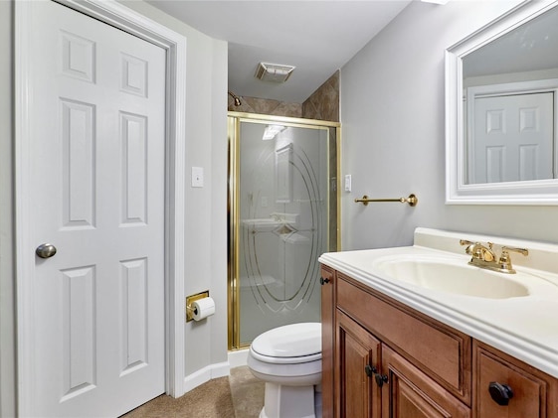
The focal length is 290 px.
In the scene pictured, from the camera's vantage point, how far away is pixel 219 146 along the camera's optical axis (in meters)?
1.83

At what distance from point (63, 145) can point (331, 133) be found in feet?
5.40

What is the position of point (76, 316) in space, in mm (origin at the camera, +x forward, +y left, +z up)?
(1370, 918, -488)

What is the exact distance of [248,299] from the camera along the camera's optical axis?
6.71 ft

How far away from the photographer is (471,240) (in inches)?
41.9

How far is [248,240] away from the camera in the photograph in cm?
204

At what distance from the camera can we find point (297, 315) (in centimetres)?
219

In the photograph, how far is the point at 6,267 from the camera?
1.15 metres

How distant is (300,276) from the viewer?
7.19 ft

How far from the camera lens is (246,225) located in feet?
6.66

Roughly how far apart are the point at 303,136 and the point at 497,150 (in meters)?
1.33

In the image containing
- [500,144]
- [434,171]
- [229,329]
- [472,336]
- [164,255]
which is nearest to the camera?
[472,336]

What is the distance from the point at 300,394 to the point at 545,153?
1378mm

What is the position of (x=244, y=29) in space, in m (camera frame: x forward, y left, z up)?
(1.73, 0.20, 1.06)

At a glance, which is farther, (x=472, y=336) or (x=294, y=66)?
(x=294, y=66)

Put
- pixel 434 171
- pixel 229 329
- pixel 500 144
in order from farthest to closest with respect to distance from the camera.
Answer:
pixel 229 329
pixel 434 171
pixel 500 144

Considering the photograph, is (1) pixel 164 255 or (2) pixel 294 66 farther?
(2) pixel 294 66

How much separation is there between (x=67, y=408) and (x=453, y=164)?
2008 mm

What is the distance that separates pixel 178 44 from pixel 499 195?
5.60 feet

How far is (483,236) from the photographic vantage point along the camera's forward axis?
106 cm

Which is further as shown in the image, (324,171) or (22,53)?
(324,171)

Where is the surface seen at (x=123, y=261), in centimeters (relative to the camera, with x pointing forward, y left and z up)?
(151, 78, -27)

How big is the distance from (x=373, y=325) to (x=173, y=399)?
1333 millimetres
